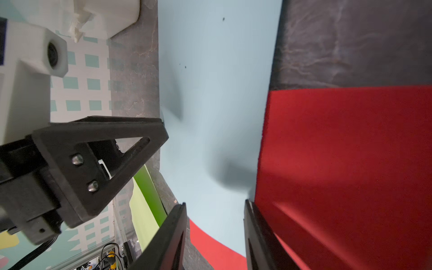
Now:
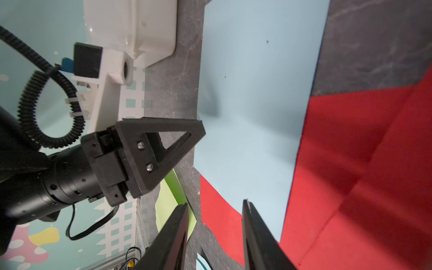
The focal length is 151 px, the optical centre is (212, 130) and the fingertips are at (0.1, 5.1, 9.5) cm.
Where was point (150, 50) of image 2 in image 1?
[103, 14]
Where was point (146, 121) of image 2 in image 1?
[84, 127]
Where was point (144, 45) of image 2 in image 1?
[90, 5]
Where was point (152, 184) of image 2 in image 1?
[97, 207]
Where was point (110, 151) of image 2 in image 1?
[26, 172]
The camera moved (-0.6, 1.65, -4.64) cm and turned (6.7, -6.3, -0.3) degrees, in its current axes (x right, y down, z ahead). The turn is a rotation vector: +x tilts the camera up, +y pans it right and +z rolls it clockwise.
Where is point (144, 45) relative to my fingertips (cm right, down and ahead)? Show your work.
In image 1: (90, 5)
Lens distortion: small
Corrected for the turn = (90, 5) rotated by (-6.7, 6.3, 0.3) degrees = (124, 39)
Disparity in x = 124 − 144 = -20 px
Pixels from centre = 124 − 212 = -88 px
Depth = (focal length × move right − pixels from centre × move ahead) / disparity = (151 × (-0.6) − (-88) × (-4.64)) / (-20) = (-90.6 − 408.32) / (-20) = -498.92 / (-20) = 24.9 cm
Right of the camera ≈ -11.3 cm
Down from the camera ≈ -13.1 cm
Offset = (right, down, depth) − fingertips = (-11.3, -13.1, 24.9) − (0.1, 5.1, 9.5) = (-11.4, -18.2, 15.4) cm
Between the fingers? no
